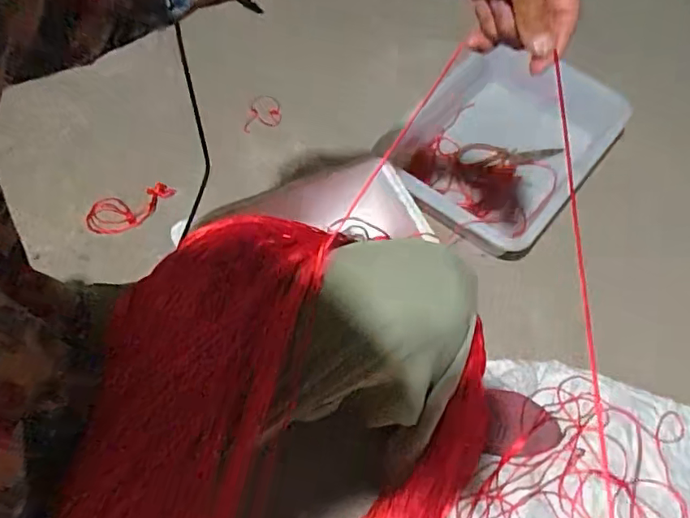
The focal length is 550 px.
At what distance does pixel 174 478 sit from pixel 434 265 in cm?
23.2

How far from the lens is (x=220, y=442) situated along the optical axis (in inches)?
14.97

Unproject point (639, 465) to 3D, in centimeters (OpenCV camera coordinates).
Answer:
(41.0, 28.8, 76.9)

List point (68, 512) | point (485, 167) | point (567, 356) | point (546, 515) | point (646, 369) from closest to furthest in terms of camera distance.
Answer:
point (68, 512) → point (546, 515) → point (567, 356) → point (485, 167) → point (646, 369)

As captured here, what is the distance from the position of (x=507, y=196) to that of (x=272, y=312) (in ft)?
2.363

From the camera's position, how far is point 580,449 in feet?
2.515

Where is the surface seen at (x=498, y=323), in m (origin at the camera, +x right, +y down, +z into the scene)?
(0.252, 0.106, 0.910)

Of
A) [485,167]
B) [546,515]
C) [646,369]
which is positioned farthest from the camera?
[646,369]

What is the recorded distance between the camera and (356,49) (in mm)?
1027

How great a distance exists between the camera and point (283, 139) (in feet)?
3.540

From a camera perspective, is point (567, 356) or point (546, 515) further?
point (567, 356)

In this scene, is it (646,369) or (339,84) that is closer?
(339,84)

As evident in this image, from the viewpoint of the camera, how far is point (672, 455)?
30.66 inches

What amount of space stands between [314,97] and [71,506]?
3.017ft

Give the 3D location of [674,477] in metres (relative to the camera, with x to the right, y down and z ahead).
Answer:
(0.458, 0.304, 0.768)

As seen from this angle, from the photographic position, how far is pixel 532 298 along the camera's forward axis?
923 millimetres

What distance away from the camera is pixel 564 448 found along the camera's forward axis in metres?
0.769

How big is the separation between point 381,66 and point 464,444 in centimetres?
70.8

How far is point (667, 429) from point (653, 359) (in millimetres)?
655

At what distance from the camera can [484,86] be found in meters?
1.013

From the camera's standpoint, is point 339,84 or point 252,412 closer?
point 252,412

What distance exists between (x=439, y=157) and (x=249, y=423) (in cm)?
75.2

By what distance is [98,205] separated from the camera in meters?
0.963
